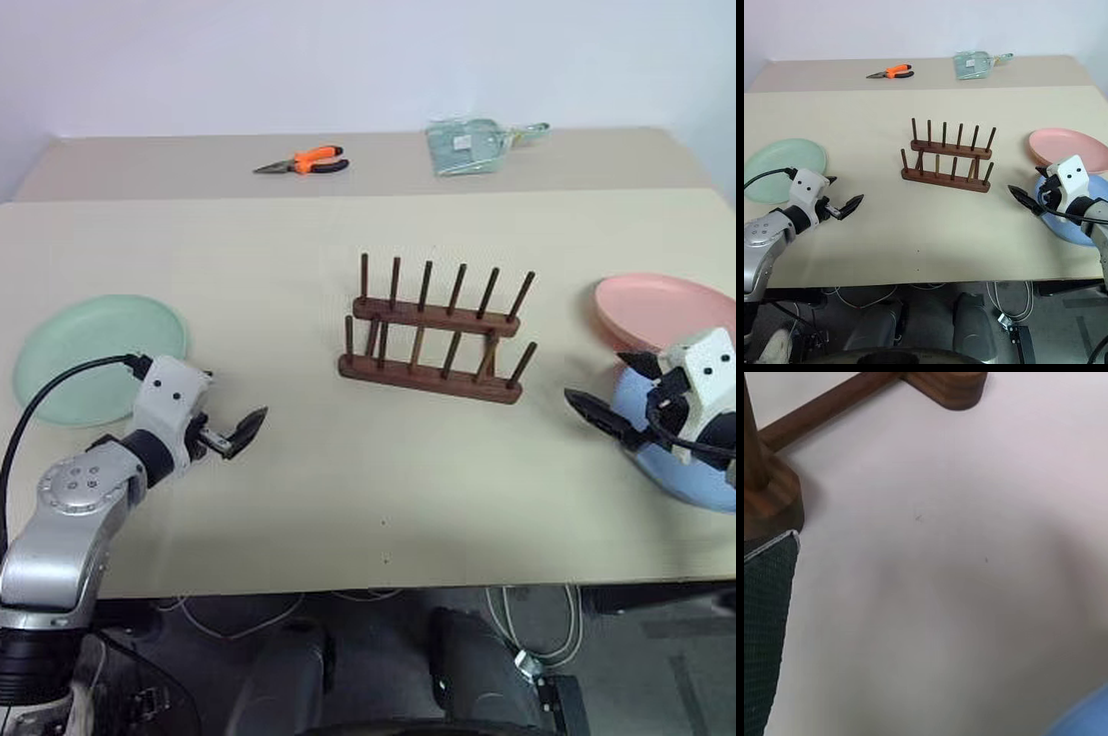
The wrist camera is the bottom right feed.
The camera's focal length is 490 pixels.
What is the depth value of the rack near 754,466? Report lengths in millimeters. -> 147 mm
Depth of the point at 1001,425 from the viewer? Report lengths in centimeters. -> 21.0 cm
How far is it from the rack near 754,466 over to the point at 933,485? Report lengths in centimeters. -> 6.9 cm
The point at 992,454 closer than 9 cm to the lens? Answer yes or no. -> no
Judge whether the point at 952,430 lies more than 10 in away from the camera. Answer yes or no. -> no
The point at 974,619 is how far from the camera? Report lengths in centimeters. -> 16.0 cm
